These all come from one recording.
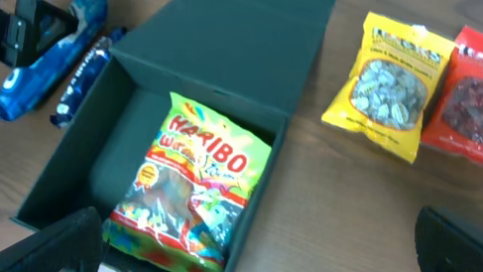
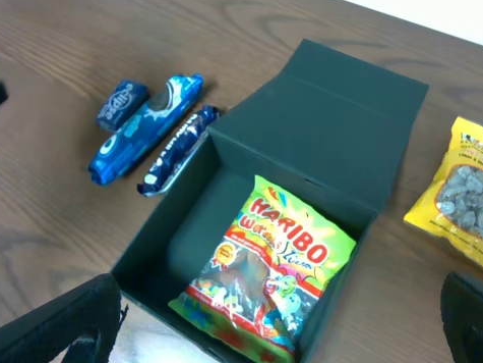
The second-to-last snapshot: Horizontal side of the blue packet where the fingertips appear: right
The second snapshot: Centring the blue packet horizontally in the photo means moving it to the right.
